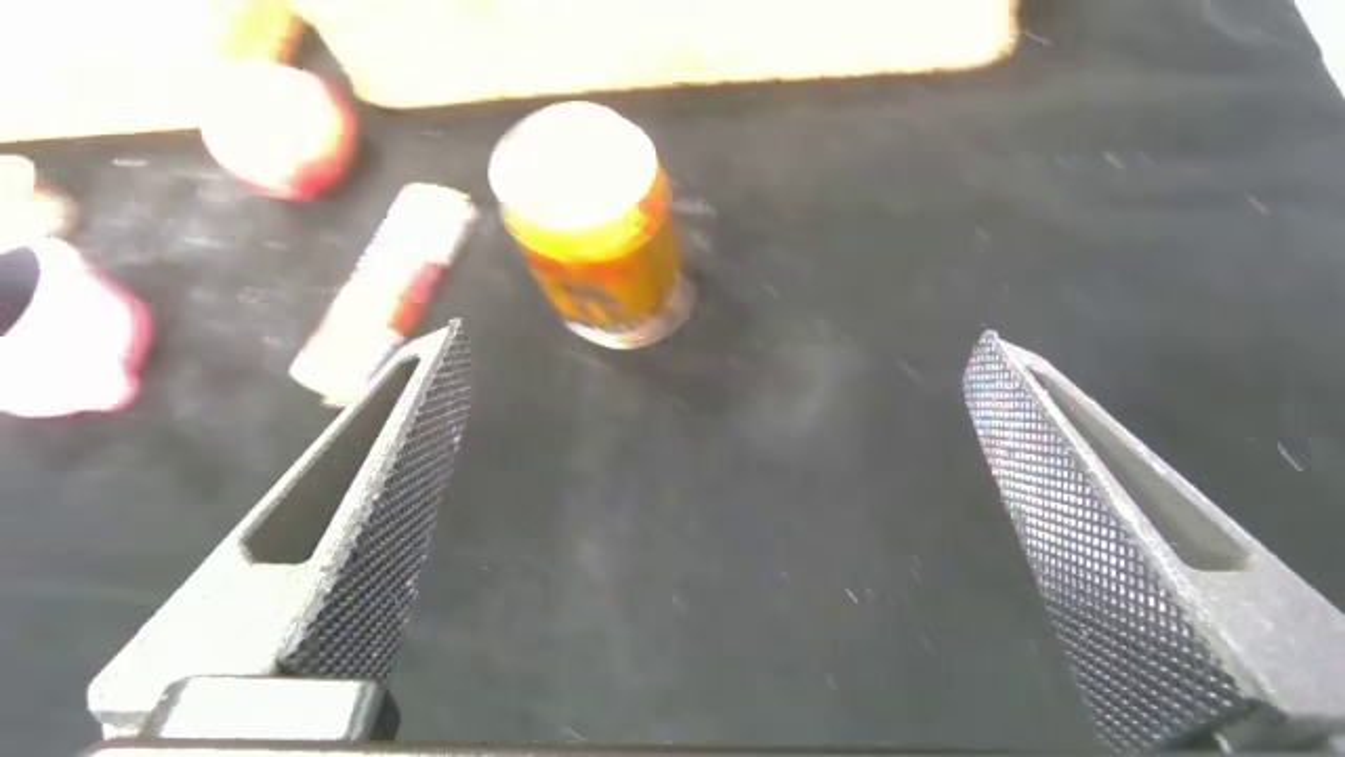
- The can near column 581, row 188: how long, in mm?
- 113 mm.
